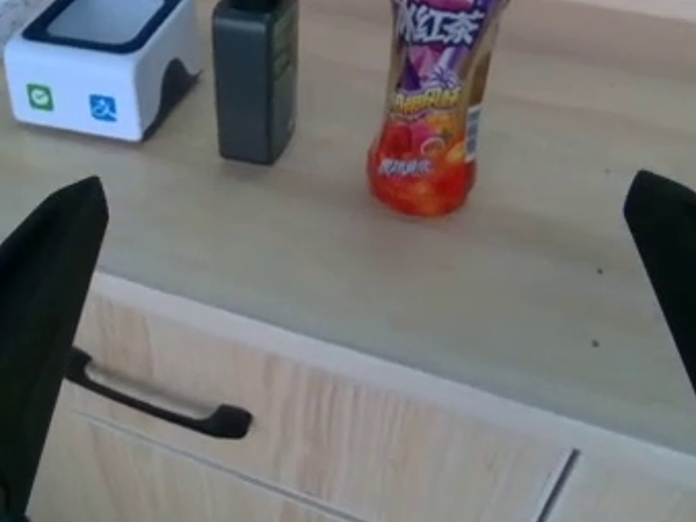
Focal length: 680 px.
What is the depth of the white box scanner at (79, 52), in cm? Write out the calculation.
True size: about 12.5 cm
Edges: (10, 43), (199, 70)
Apparent size = sqrt((199 - 10)^2 + (70 - 43)^2) = 191 px
Depth = focal length * true size / apparent size = 680 * 12.5 / 191 = 44.5 cm
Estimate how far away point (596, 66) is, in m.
0.55
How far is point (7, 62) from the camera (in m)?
0.43
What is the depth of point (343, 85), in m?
0.52
